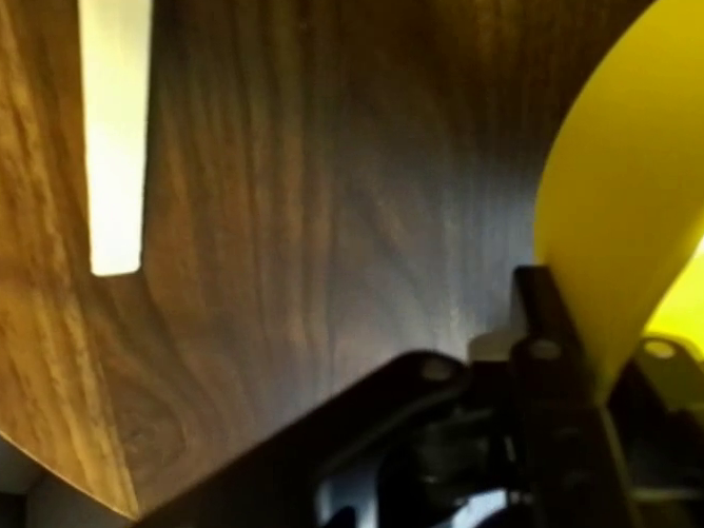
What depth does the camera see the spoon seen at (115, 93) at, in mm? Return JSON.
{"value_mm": 149}

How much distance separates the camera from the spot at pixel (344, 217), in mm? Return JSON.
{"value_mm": 201}

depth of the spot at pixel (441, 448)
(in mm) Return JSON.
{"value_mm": 121}

